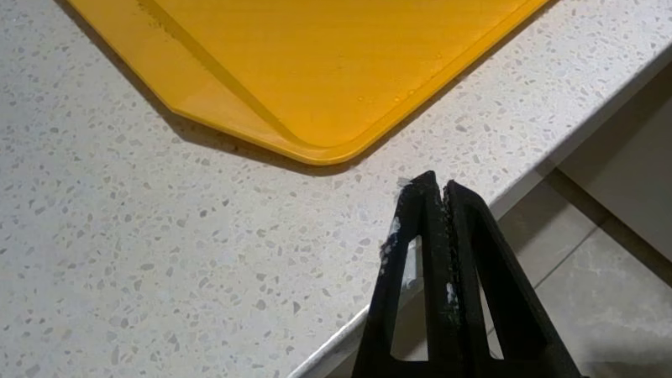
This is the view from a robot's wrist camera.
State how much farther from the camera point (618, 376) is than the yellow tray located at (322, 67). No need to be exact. Around 67 cm, I think.
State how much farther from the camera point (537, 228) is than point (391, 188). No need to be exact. Around 87 cm, I think.
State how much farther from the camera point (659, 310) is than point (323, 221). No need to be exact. Around 76 cm, I think.
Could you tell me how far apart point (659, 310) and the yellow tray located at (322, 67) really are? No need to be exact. approx 101 cm
